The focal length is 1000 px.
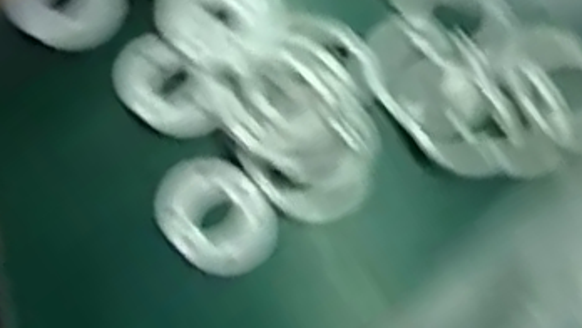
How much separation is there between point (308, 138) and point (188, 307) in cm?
9.3

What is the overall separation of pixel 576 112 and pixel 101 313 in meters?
0.235

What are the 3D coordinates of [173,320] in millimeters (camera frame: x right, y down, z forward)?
(-53, 70, 445)

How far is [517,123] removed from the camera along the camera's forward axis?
18.15 inches

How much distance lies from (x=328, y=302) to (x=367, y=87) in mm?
101

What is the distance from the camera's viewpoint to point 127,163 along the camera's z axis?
0.459 meters

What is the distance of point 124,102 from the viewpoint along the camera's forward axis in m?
0.446

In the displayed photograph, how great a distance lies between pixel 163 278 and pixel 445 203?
131 mm

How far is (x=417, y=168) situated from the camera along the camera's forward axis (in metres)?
0.448

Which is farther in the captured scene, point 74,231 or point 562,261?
point 74,231

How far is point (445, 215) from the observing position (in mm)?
436

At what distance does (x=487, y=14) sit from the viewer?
0.483m

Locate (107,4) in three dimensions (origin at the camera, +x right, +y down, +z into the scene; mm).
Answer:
(-86, -75, 462)

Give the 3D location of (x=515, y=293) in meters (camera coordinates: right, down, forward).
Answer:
(0.091, 0.052, 0.409)

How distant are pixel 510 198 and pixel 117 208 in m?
0.176

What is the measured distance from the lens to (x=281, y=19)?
0.466 metres

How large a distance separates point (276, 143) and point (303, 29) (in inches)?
2.43

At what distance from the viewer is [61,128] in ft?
1.511

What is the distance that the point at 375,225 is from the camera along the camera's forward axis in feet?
1.432

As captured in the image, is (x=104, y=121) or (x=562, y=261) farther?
(x=104, y=121)

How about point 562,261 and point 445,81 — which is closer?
point 562,261
